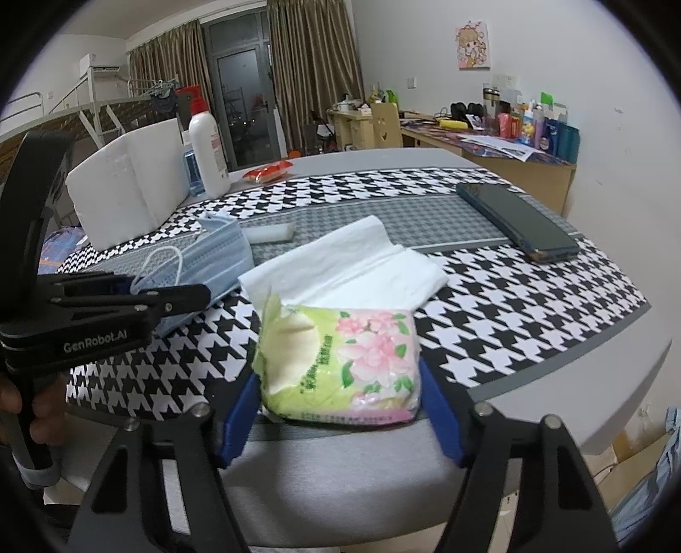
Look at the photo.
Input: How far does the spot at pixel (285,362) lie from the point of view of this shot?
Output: Approximately 10.8 centimeters.
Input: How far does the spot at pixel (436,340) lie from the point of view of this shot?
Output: Approximately 13.7 centimeters.
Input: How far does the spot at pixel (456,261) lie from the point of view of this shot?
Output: Approximately 18.9 centimeters.
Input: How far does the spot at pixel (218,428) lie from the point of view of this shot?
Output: Approximately 6.6 centimeters.
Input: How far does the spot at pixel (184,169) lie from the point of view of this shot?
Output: Approximately 39.1 centimeters.
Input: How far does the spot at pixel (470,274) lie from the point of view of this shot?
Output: Approximately 17.7 centimeters.
